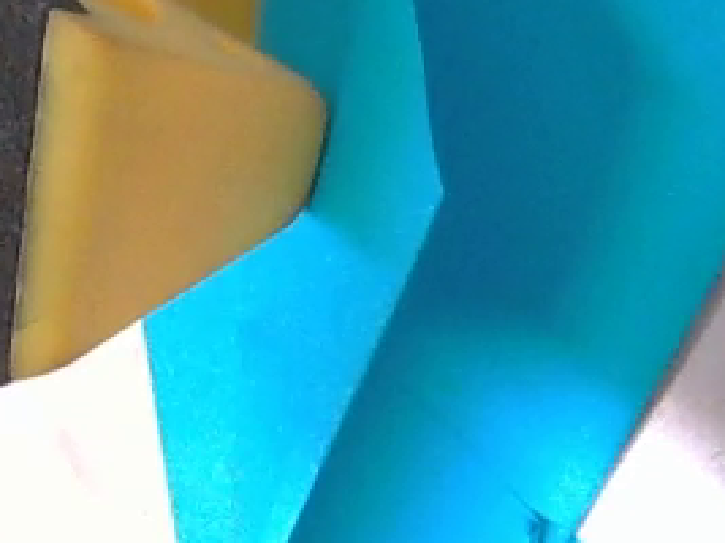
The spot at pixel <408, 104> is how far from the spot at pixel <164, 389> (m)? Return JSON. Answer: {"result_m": 0.073}
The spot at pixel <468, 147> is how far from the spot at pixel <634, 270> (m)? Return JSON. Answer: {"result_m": 0.024}
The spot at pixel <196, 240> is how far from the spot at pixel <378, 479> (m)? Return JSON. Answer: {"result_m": 0.051}
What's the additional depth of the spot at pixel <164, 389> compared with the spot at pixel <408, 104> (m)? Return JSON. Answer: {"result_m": 0.051}
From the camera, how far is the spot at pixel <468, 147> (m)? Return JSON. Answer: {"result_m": 0.129}
